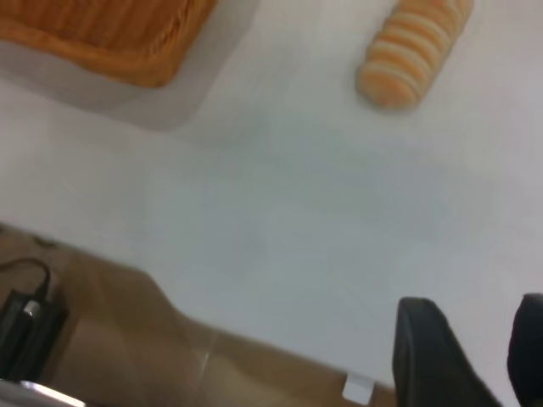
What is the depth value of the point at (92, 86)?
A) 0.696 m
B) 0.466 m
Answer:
B)
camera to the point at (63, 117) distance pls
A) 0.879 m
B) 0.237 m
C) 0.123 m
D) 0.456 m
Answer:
D)
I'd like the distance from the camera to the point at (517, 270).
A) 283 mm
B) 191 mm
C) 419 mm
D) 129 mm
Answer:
C)
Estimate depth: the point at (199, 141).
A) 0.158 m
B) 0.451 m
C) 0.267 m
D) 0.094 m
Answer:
B)
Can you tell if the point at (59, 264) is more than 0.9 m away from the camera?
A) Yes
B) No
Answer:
A)
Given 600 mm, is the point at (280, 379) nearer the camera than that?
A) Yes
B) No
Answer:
B)
